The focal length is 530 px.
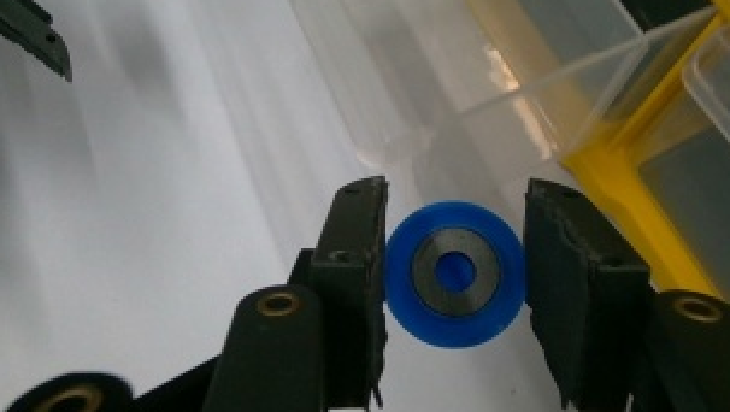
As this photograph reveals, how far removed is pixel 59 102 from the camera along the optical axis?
0.835 feet

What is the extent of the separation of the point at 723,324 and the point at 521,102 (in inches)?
3.36

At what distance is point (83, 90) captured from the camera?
0.840 feet

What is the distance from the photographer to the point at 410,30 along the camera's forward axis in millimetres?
256

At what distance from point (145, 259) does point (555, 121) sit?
17.1 centimetres

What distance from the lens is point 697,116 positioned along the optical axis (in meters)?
0.164

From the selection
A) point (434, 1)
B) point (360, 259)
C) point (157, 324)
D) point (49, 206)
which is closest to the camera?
point (360, 259)

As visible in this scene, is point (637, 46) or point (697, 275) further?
point (697, 275)

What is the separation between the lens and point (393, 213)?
0.738 feet

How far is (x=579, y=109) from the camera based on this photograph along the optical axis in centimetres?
15.9

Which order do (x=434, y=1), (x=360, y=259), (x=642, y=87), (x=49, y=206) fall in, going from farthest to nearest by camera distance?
(x=434, y=1), (x=49, y=206), (x=642, y=87), (x=360, y=259)

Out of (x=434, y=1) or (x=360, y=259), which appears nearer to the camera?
(x=360, y=259)

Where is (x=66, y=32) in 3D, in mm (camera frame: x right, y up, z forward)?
(-149, 87, 268)

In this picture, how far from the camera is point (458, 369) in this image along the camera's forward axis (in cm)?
20.2

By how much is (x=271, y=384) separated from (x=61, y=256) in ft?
0.683

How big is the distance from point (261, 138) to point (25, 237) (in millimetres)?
106

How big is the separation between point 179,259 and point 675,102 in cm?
19.7

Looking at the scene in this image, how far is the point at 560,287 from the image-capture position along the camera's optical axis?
0.252 feet

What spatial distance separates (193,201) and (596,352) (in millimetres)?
195

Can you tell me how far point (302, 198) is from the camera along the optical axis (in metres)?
0.230

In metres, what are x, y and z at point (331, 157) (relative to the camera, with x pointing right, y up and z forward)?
(-0.015, 0.022, 0.236)

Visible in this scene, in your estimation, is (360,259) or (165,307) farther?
(165,307)

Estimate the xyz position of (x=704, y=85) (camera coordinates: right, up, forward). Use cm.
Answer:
(9.1, 3.2, 13.1)
